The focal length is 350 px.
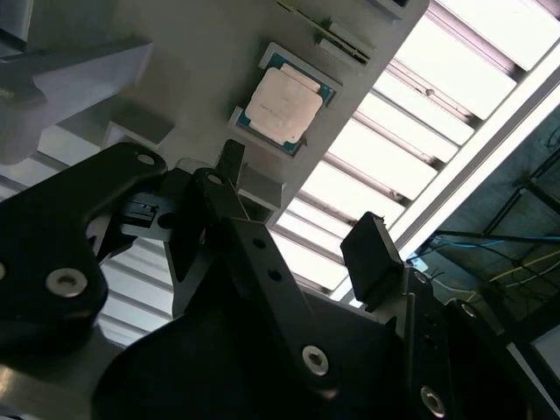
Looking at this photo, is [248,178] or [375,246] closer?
[375,246]

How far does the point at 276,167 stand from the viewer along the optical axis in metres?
0.27

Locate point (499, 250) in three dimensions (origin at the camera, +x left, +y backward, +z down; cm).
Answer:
(-83.5, -129.9, 16.1)

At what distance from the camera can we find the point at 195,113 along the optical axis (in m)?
0.25

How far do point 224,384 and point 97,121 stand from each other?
0.26m

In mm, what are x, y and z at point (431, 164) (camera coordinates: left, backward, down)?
(-123, -277, -35)

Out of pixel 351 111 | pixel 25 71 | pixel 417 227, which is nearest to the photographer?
pixel 25 71

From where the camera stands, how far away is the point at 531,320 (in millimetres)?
1473

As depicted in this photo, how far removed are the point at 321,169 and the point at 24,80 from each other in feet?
0.66

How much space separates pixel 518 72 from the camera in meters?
0.24

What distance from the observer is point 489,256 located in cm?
131.3

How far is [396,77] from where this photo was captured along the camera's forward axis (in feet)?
0.80

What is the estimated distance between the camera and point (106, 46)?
188 millimetres

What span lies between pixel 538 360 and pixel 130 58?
1411 millimetres

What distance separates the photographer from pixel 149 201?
0.323 feet

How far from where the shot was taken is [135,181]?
0.09m

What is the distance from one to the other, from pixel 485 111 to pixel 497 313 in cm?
131.4

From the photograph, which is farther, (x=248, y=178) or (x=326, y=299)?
(x=248, y=178)

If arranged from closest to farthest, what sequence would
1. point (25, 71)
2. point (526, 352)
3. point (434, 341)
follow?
point (434, 341), point (25, 71), point (526, 352)

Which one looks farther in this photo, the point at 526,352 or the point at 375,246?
the point at 526,352

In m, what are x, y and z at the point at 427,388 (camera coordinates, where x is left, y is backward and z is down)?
(-0.030, -0.068, 0.036)

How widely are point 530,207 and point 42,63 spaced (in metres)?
1.45
